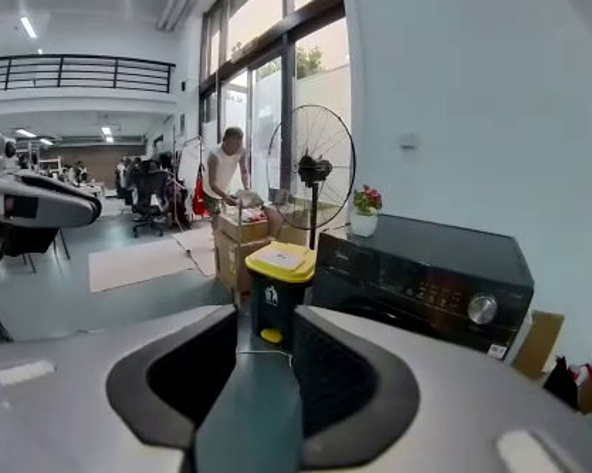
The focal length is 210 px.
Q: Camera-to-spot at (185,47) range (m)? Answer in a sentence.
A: The spot at (185,47) lies at roughly 2.90 m from the camera.
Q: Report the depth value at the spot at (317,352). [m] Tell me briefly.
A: The depth of the spot at (317,352) is 0.10 m.
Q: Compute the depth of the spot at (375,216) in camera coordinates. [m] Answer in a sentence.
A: The z-distance from the camera to the spot at (375,216) is 0.67 m.
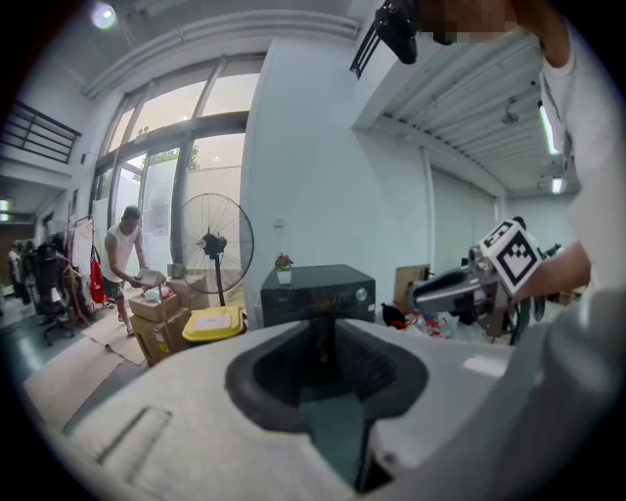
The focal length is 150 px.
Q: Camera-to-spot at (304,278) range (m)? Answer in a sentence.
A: The spot at (304,278) lies at roughly 0.82 m from the camera.
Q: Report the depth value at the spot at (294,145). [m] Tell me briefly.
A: The depth of the spot at (294,145) is 1.31 m.
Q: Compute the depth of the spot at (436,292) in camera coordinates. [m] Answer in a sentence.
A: The z-distance from the camera to the spot at (436,292) is 0.19 m.
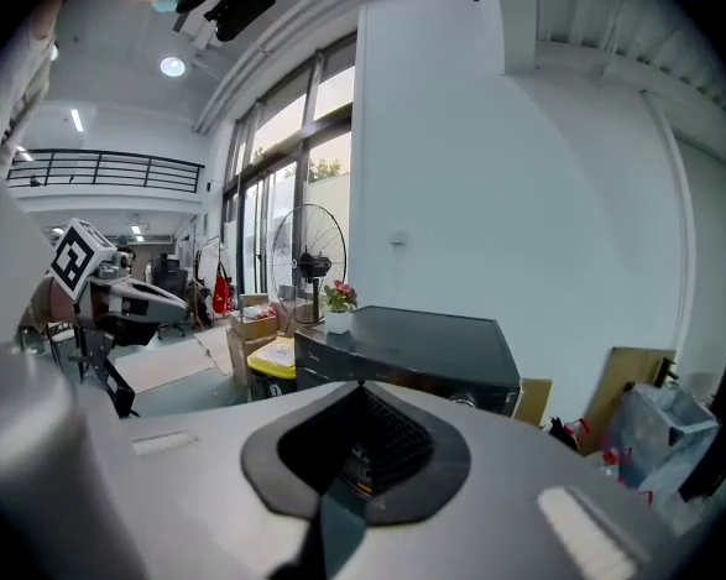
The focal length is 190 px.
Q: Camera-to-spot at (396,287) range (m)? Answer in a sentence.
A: The spot at (396,287) lies at roughly 1.15 m from the camera.
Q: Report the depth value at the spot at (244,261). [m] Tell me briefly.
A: The depth of the spot at (244,261) is 2.76 m.
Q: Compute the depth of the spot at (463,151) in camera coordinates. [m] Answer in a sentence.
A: The z-distance from the camera to the spot at (463,151) is 0.84 m.
